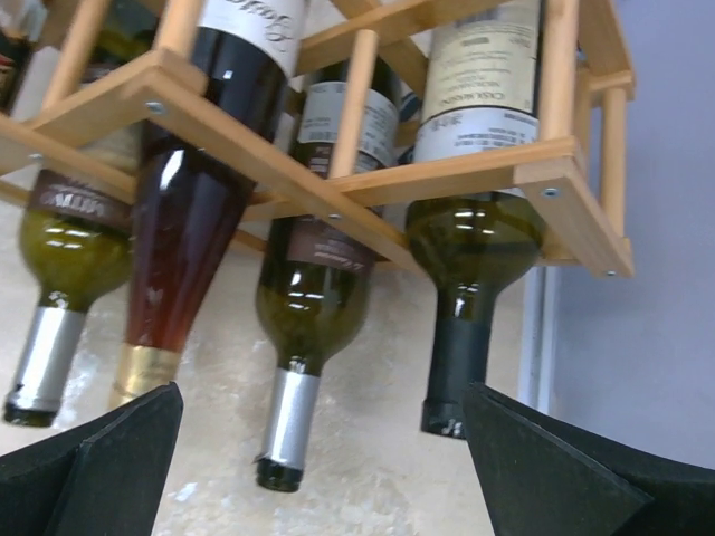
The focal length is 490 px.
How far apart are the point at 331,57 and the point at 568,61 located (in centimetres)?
14.9

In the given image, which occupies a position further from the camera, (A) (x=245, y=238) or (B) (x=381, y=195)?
(A) (x=245, y=238)

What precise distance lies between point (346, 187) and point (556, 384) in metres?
0.313

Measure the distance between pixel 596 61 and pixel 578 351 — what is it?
247mm

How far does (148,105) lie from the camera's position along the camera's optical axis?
17.1cm

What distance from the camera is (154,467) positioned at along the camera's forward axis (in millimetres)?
117

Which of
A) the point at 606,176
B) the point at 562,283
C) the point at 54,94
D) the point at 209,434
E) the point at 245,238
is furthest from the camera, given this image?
the point at 562,283

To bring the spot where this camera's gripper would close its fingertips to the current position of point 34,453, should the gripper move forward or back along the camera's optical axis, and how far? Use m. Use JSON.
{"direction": "back", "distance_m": 0.063}

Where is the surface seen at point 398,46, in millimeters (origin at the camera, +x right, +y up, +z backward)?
(24, 134, -297)

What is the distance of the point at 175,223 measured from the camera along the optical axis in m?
0.233

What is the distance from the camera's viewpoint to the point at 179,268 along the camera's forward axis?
0.766ft

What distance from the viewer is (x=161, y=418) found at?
0.122m

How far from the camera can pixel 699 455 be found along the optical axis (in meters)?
0.300

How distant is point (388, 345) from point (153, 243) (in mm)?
221

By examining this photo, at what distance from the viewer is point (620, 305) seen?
1.305 ft

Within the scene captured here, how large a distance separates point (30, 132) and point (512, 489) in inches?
9.74

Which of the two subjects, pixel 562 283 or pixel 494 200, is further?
pixel 562 283

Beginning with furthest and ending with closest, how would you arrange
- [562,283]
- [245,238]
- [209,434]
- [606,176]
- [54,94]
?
1. [562,283]
2. [209,434]
3. [245,238]
4. [606,176]
5. [54,94]

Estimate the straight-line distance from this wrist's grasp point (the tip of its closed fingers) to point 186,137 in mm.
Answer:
115

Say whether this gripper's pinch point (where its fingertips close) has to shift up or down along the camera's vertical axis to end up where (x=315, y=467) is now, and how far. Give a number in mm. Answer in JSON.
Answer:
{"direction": "down", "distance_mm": 114}

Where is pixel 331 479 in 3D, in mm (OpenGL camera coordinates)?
(-20, -161, -365)

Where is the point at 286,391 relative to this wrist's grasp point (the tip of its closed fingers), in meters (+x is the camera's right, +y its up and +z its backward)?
(-0.032, -0.036, -0.143)

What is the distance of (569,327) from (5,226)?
1.603 feet

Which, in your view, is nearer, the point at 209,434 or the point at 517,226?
the point at 517,226

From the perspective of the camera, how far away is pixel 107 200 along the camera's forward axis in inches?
10.98

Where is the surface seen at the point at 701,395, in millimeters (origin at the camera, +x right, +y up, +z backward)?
(211, -79, -308)

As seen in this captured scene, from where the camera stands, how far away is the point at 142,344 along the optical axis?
0.744 ft
